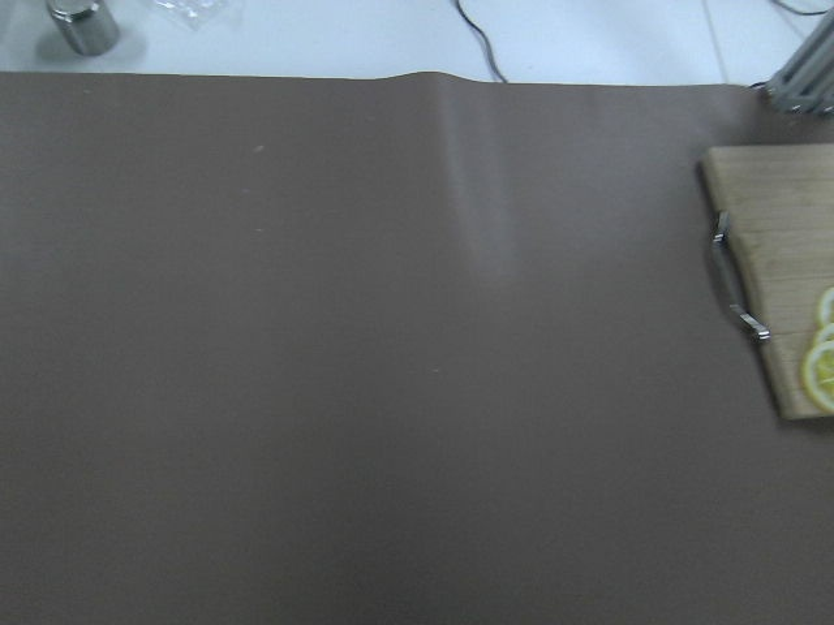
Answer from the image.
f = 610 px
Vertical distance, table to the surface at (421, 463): 0 cm.
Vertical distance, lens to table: 45 cm.
